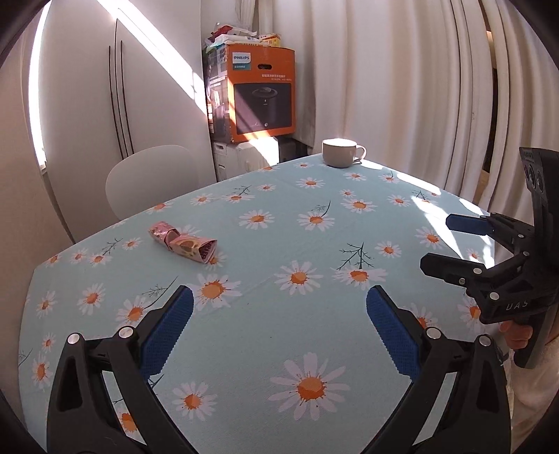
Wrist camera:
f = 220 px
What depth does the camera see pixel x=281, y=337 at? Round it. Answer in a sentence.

It's roughly 19 cm from the lens.

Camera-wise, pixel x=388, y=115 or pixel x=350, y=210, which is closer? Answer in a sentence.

The nearer one is pixel x=350, y=210.

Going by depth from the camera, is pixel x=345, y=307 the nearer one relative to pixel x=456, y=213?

yes

